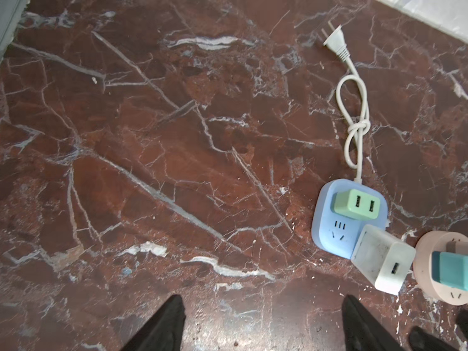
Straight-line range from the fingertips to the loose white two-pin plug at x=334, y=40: 383 mm.
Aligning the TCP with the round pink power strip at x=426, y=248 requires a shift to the right.
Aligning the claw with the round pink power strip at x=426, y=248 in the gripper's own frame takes 250 mm right and 136 mm down.
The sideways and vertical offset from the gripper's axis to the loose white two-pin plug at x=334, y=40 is 116 mm right and 134 mm up.
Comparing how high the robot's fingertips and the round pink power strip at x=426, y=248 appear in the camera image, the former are lower.
